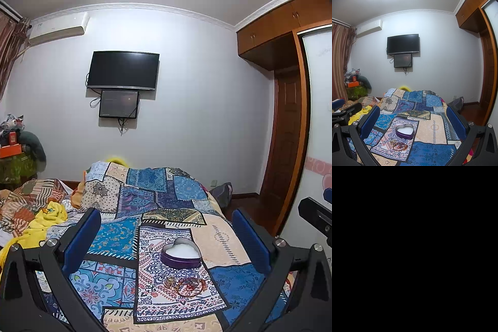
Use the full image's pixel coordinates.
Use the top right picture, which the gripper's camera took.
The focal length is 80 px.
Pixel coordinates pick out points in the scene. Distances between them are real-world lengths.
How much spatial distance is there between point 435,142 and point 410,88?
4.975ft

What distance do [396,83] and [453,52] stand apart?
1.509 metres

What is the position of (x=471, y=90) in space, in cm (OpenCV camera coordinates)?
(148.6, 18.2, 166.2)

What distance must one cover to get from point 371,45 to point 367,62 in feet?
1.554

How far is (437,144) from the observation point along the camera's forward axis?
0.277m

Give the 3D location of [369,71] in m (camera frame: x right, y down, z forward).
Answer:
(-1.184, -0.316, 1.789)

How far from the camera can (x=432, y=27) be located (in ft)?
4.884

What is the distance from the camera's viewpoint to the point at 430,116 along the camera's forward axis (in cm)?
53.4

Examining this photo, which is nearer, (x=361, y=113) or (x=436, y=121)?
(x=436, y=121)

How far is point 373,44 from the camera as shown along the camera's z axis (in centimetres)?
166.6

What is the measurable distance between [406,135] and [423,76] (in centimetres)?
146.7

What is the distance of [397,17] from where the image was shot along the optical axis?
149.0 centimetres

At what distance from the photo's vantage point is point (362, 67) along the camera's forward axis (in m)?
1.789

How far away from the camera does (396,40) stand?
154.0 centimetres

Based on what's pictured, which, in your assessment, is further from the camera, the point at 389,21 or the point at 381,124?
the point at 389,21

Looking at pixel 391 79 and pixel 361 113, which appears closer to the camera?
pixel 361 113

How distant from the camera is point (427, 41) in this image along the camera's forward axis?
1.564 metres
